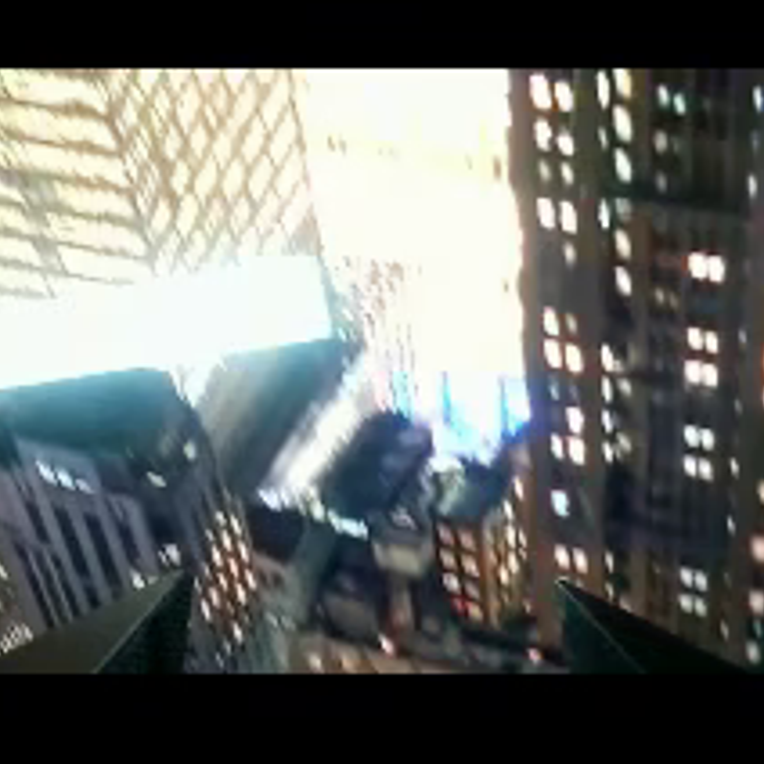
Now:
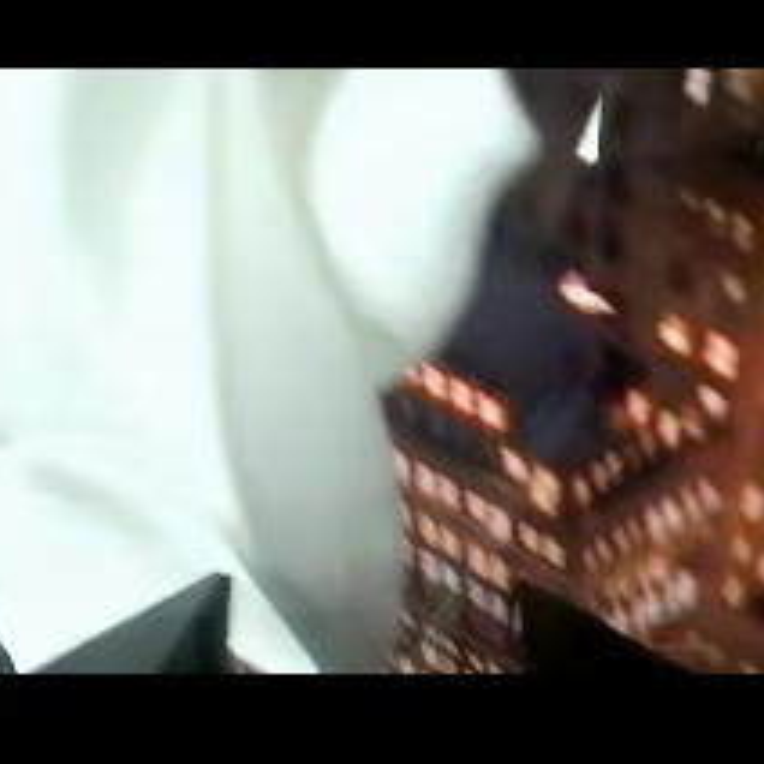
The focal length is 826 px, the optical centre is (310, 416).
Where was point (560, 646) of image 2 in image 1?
on the gripper
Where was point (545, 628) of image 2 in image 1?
on the gripper
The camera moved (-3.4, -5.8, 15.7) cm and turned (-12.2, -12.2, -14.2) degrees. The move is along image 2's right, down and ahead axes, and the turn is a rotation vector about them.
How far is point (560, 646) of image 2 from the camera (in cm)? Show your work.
In image 1: it moves with the camera, so can't triangulate
Depth ≈ 13.2 cm
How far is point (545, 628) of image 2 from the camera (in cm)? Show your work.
In image 1: it moves with the camera, so can't triangulate
Depth ≈ 13.9 cm
